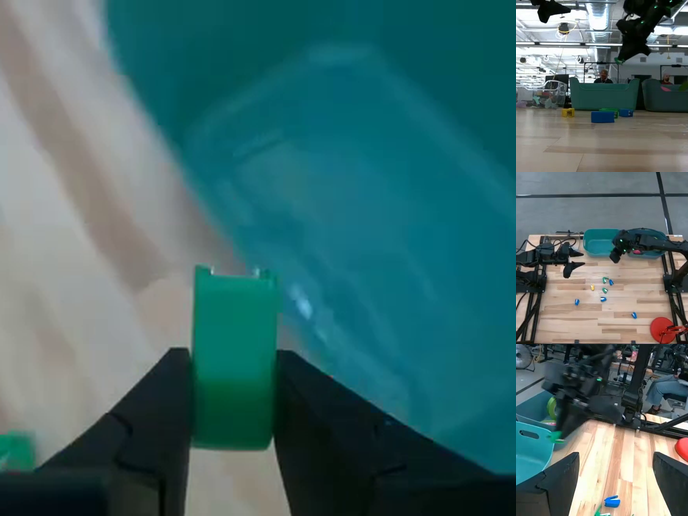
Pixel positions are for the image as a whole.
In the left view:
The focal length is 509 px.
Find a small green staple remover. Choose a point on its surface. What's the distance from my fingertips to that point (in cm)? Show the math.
Where the fingertips would meet: at (233, 370), depth ≈ 10.9 cm
Small green staple remover: at (233, 360), depth ≈ 9.9 cm
Forward = object depth − fingertip depth = 9.9 − 10.9 = -1.0 cm
Right of the fingertips ≈ -0.1 cm
Down from the fingertips ≈ -0.3 cm
Total distance = √(forward² + right² + down²) = √((-1.0)² + (-0.1)² + (-0.3)²) = 1.0 cm
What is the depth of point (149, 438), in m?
0.067
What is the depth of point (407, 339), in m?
0.274
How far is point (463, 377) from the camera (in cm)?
26.4
